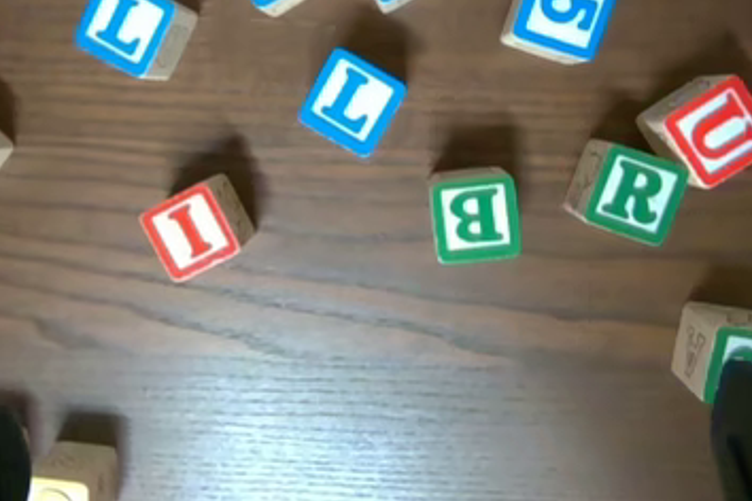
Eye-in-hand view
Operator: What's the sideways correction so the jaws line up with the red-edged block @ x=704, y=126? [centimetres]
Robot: right by 12.4 centimetres
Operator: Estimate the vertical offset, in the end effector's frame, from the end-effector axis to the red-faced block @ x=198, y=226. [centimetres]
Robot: down by 5.0 centimetres
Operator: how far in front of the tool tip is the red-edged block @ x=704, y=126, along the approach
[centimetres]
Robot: around 15.6 centimetres
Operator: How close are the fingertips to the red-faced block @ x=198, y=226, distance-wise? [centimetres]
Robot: around 17.5 centimetres
